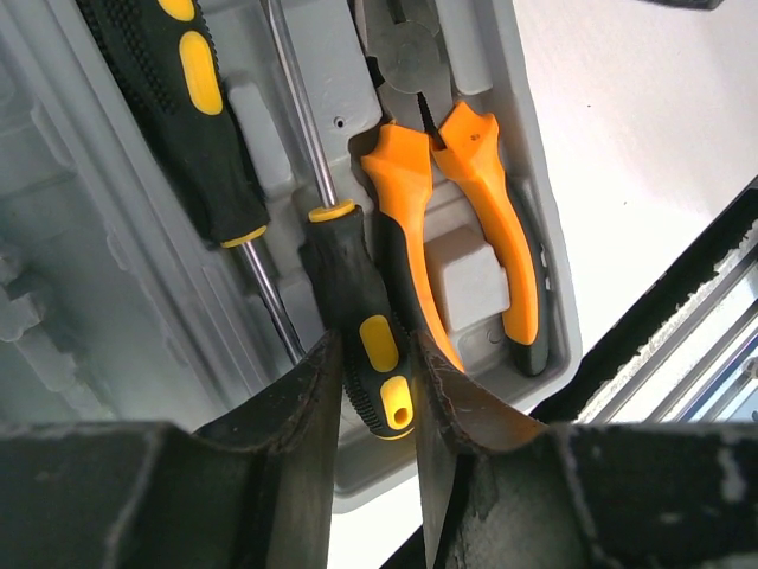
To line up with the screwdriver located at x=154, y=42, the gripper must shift left.
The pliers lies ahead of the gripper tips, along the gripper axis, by 60 mm.
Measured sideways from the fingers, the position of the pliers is 7 mm right.
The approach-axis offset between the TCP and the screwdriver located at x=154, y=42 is 32 mm.
